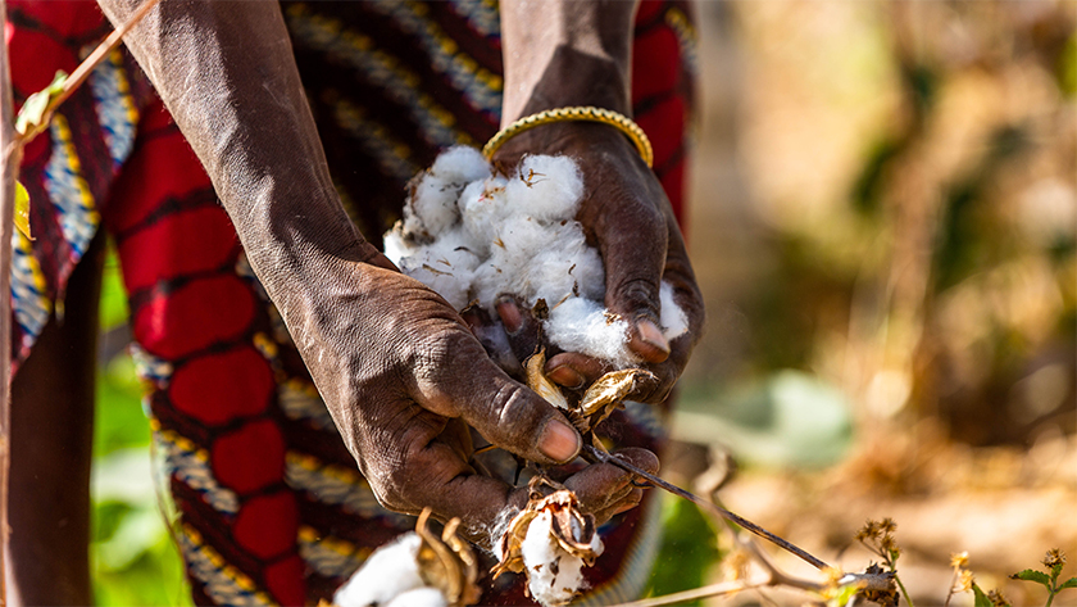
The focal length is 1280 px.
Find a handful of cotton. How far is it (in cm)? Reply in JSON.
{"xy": [516, 249], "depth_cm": 59.8}
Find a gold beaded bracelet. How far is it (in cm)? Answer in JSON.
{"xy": [573, 116], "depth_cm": 62.0}
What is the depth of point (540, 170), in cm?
59.9
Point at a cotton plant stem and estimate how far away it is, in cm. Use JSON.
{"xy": [707, 504], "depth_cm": 51.2}
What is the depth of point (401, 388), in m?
0.51
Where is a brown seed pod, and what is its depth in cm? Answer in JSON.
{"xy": [560, 526], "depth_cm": 49.6}
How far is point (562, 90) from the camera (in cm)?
64.0
